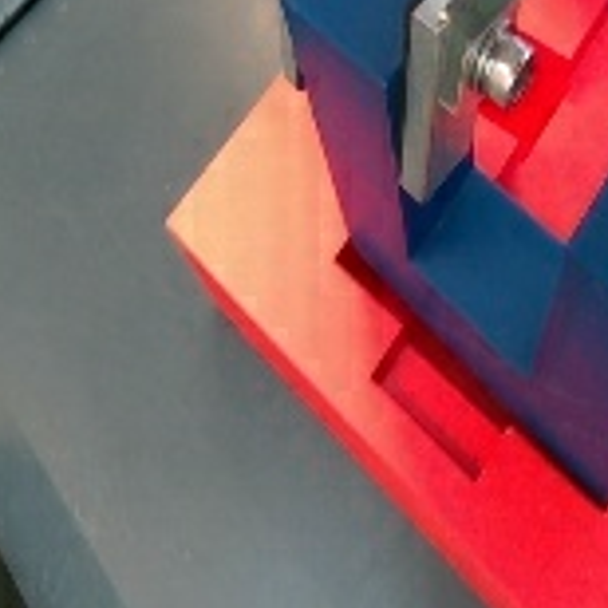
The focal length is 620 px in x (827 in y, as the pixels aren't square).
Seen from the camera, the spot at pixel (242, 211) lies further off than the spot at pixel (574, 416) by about 3.6 in.
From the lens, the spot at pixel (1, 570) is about 10.3 in away.
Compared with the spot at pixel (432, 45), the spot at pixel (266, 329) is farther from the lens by 4.3 in.
